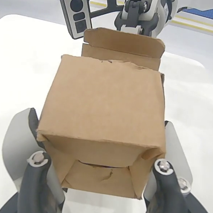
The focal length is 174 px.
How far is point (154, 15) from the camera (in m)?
0.19
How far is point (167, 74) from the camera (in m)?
0.43
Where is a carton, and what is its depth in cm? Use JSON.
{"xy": [101, 103], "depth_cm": 10.3}
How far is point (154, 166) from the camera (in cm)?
8.8
